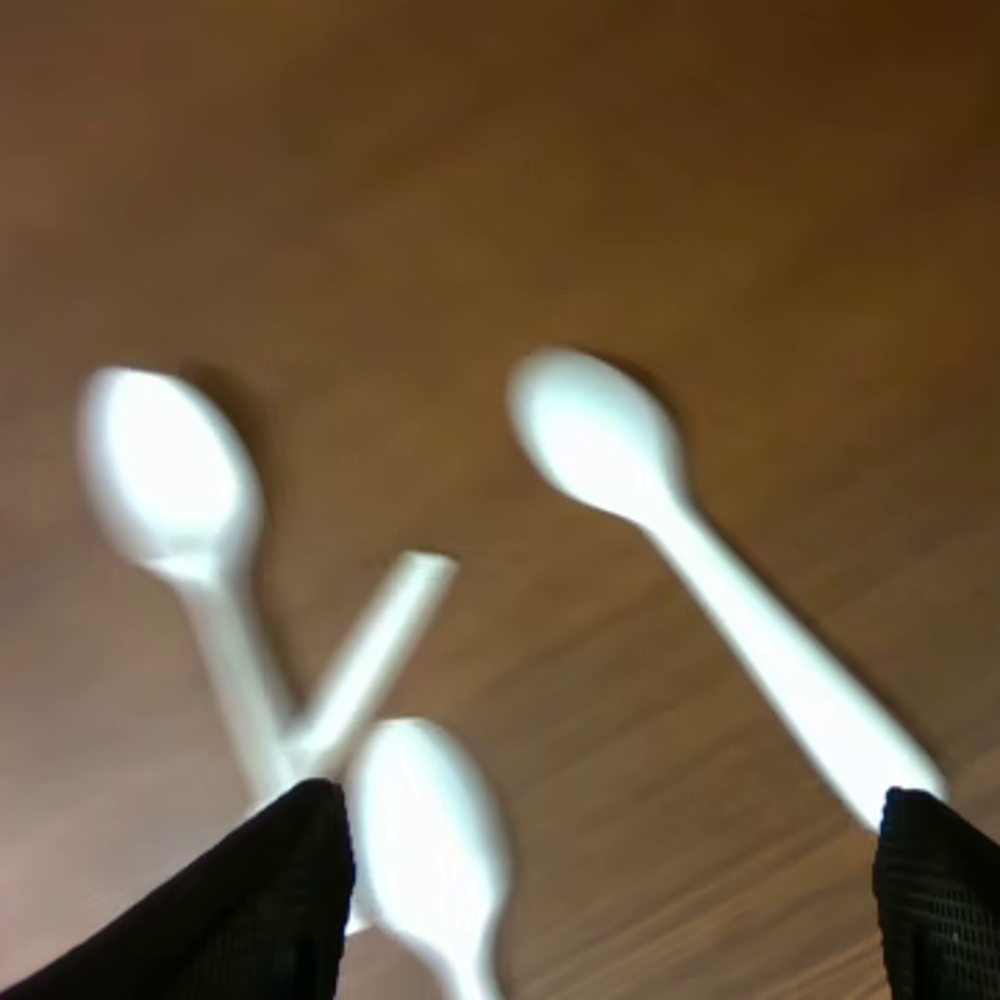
The distance from the gripper fingertips to the white utensil seen at (431, 848) is what, in inches? Roughly is fine.
Answer: 7
Distance between end-effector fingertips and the white spoon seen at (593, 426), in inches? Roughly is fine.
Answer: 7
